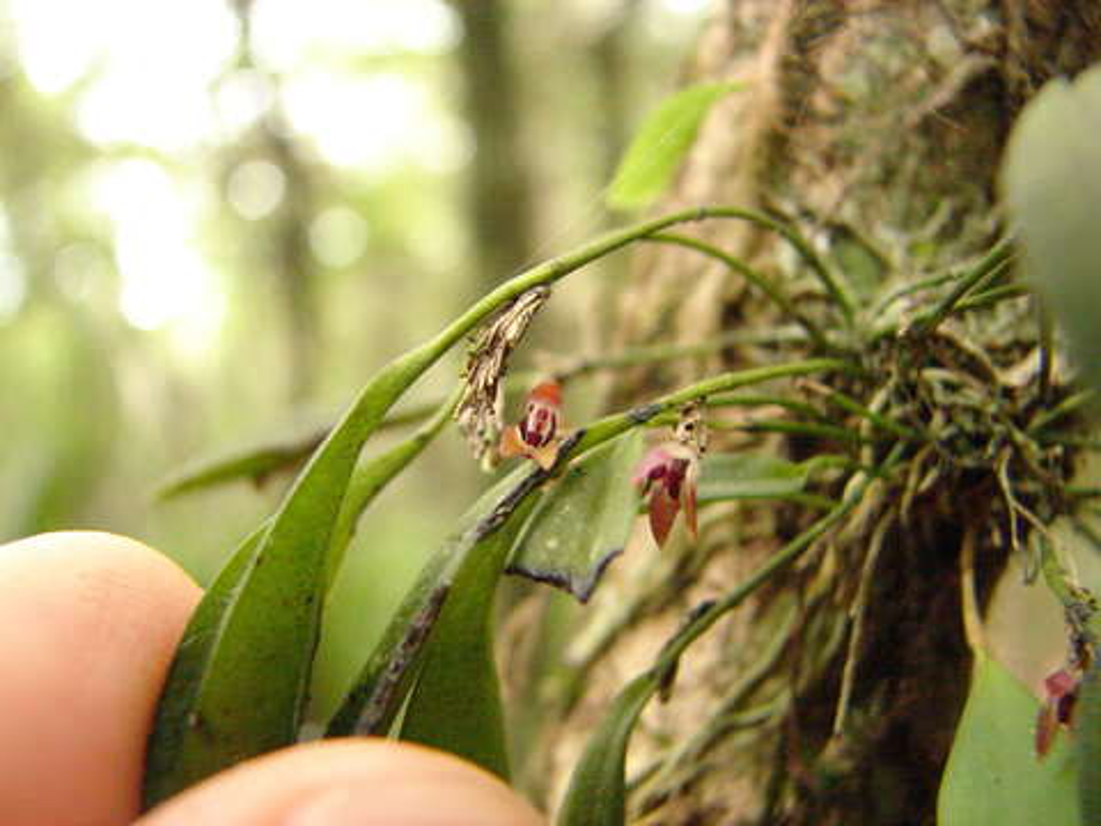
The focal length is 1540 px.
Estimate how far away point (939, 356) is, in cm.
12.6
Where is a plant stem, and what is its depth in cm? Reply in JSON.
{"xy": [969, 285], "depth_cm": 10.4}
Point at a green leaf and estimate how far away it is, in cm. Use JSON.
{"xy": [269, 609], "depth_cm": 9.8}
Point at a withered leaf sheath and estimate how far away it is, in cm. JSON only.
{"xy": [494, 372], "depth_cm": 9.9}
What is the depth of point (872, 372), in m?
0.13
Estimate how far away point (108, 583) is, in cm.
10.0
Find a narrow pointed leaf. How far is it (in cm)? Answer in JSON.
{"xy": [466, 661], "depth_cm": 10.4}
